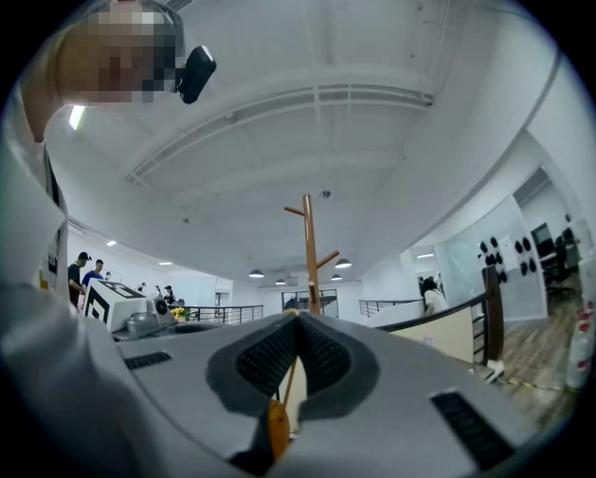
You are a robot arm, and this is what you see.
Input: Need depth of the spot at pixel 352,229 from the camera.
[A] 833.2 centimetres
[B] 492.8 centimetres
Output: [B]
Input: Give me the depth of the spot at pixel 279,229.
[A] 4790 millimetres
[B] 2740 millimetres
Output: [A]
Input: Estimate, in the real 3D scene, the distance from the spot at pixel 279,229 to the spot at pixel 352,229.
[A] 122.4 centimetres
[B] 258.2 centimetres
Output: [B]
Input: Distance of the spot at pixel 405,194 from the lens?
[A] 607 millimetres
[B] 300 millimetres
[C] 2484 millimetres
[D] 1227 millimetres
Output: [C]
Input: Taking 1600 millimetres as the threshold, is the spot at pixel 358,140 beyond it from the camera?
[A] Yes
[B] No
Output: [A]
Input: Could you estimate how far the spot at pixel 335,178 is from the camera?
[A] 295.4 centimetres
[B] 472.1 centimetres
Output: [A]
